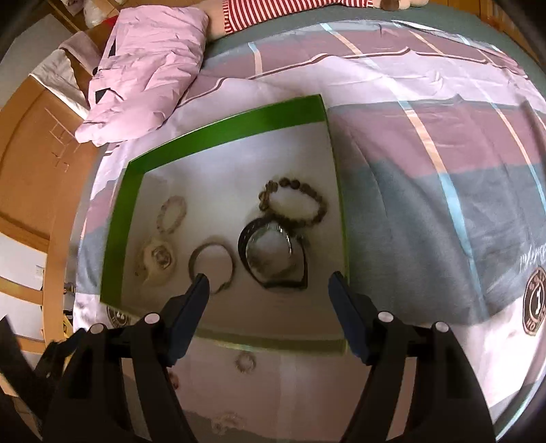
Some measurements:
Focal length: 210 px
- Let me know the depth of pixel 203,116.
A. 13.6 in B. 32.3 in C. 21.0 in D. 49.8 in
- A
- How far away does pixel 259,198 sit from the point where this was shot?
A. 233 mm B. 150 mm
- A
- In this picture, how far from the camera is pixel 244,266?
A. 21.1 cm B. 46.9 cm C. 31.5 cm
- A
